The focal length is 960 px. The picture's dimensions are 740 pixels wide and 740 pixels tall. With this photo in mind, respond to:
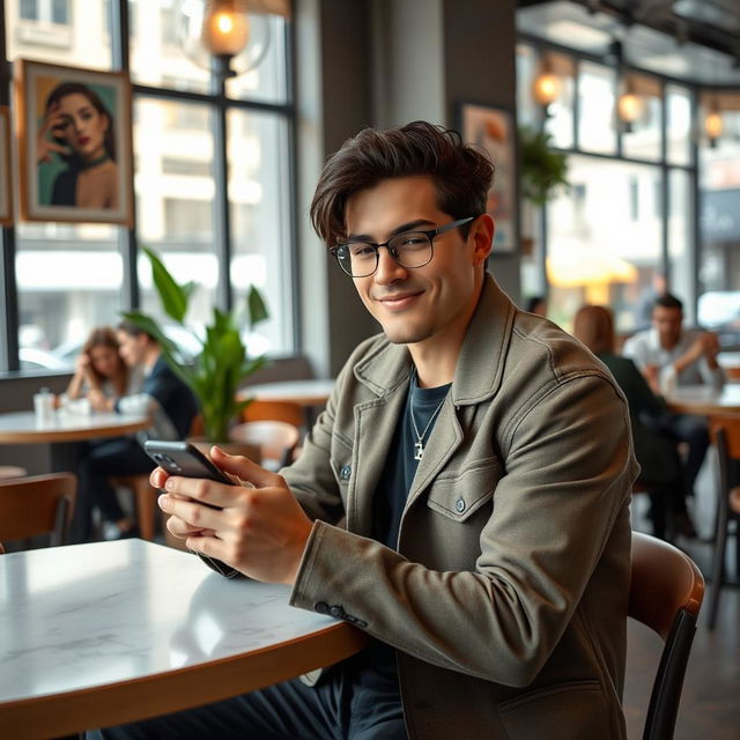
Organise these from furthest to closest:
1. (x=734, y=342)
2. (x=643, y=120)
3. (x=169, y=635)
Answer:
1. (x=734, y=342)
2. (x=643, y=120)
3. (x=169, y=635)

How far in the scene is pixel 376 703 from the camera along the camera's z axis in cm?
141

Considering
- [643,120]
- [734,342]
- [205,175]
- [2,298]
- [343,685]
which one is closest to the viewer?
[343,685]

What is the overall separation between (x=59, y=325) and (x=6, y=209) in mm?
711

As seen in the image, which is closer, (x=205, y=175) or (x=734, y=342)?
(x=205, y=175)

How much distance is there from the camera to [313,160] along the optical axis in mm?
6629

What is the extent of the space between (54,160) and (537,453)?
4729 mm

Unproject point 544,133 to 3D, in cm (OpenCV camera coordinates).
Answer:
(139, -189, 764)

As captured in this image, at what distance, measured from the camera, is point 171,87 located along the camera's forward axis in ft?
19.6

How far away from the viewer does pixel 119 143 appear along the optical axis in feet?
18.5

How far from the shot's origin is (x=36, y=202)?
17.3 feet

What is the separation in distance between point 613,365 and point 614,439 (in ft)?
9.37

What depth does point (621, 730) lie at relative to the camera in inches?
51.5

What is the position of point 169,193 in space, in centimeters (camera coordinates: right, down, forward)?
(-126, -111, 600)

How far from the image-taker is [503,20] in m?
6.88

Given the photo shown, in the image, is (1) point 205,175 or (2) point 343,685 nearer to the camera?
(2) point 343,685

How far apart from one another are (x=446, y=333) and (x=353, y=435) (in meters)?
0.26

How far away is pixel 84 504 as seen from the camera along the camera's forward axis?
4605 mm

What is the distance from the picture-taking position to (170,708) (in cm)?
102

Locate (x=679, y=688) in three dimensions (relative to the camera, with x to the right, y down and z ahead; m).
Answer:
(0.42, 0.43, 1.29)

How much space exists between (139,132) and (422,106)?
6.31 ft

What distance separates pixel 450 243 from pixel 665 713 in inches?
28.9

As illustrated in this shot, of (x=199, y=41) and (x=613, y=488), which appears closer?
(x=613, y=488)
